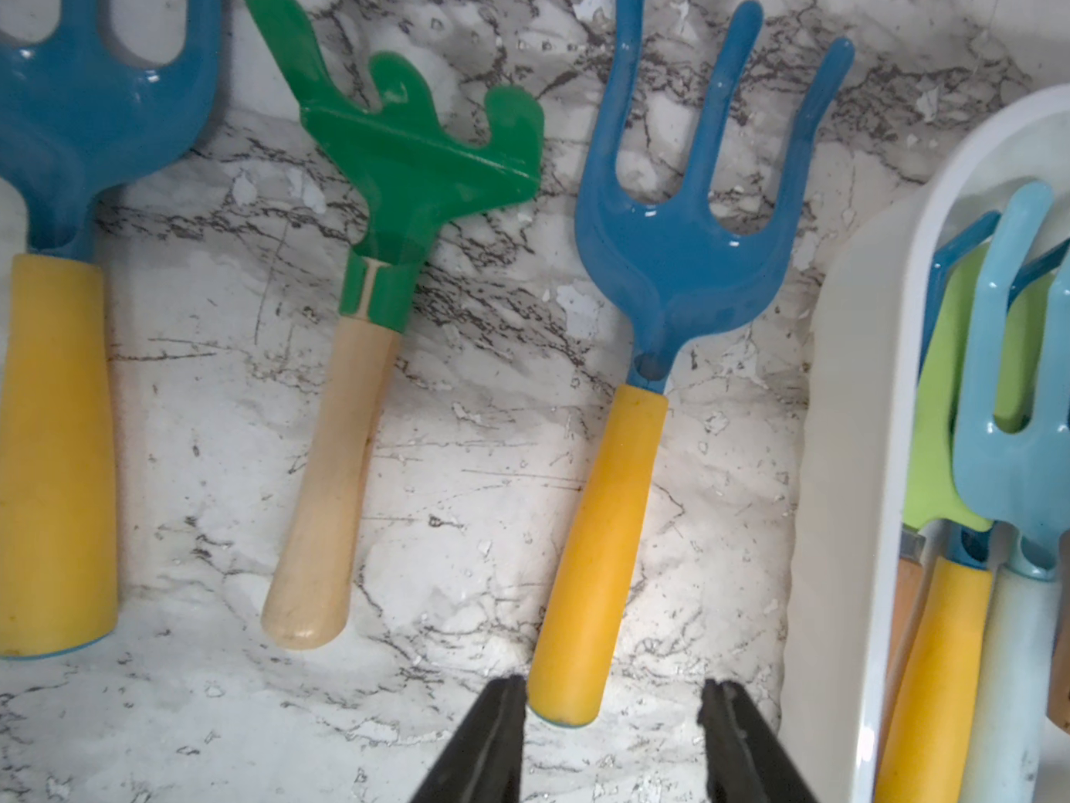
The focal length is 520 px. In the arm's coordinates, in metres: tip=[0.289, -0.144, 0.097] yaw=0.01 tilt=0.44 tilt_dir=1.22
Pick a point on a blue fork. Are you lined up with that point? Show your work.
Blue fork: at (66, 120)
Going straight down, the gripper lands at: (574, 569)
Error right in the image ≈ -0.138 m
Error up in the image ≈ 0.122 m
Image right, in the arm's axes = (cos(yaw), sin(yaw)) = (cos(0.01), sin(0.01)) = (1.000, 0.010)
Image up, in the arm's axes = (-sin(yaw), cos(yaw)) = (-0.010, 1.000)
Move = error right · image right + error up · image up = -0.138 · (1.000, 0.010) + 0.122 · (-0.010, 1.000) = (-0.139, 0.121) m
New position = tip + move = (0.289, -0.144) + (-0.139, 0.121) = (0.150, -0.023) m
Length of the move = √((-0.139)² + 0.121²) = 0.184 m
Lined up (within 0.02 m)? 0.184 ≥ 0.02, so no
